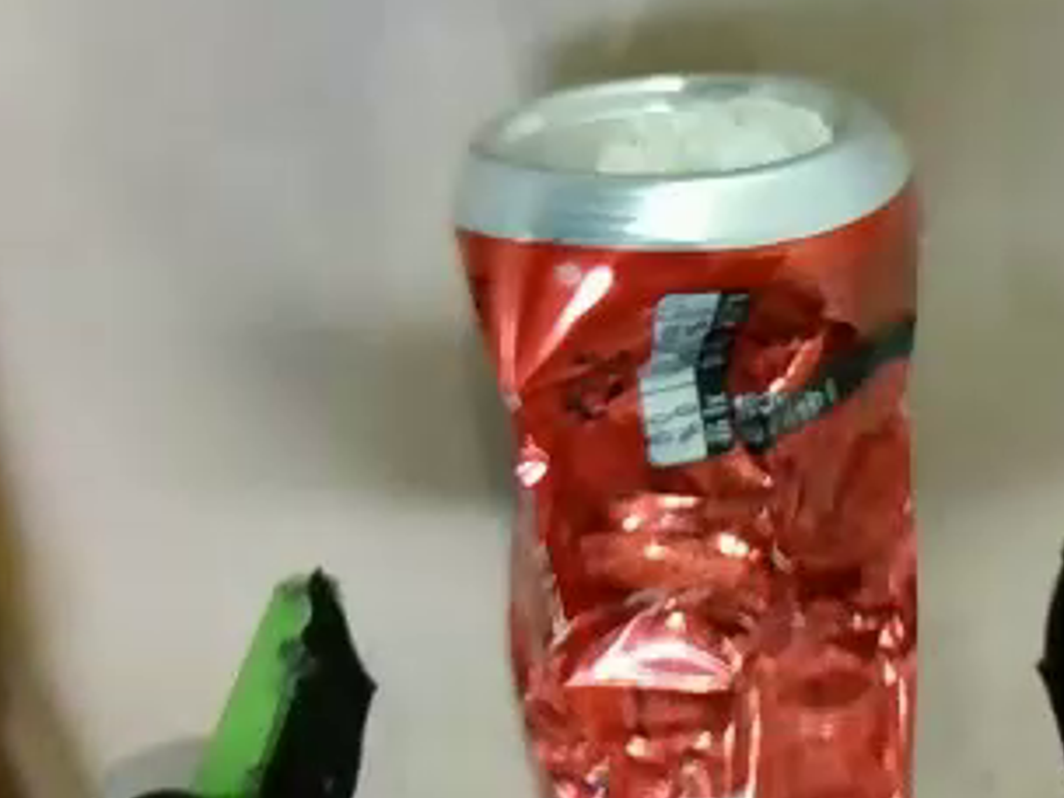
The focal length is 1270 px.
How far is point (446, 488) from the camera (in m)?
0.182
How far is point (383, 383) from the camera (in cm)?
17.6
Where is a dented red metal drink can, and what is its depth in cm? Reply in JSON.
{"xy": [691, 516], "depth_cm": 13.0}
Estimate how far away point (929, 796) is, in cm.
20.1
